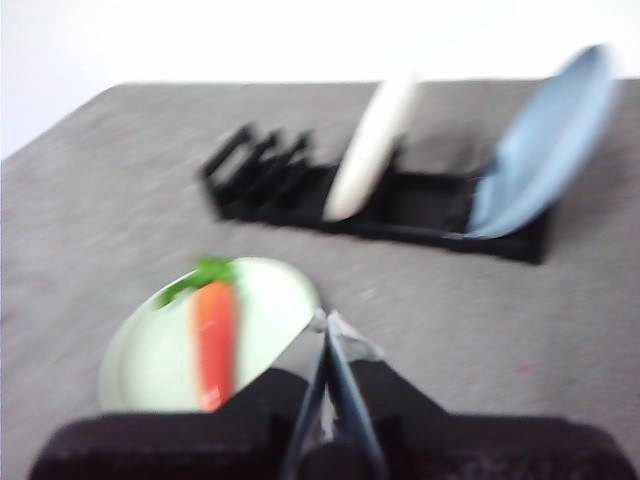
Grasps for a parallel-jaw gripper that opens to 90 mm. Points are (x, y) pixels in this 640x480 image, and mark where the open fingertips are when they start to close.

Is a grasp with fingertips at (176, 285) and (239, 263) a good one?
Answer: No

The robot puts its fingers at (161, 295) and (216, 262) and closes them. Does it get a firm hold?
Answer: No

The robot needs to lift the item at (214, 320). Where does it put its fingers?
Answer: [[181, 326], [250, 299]]

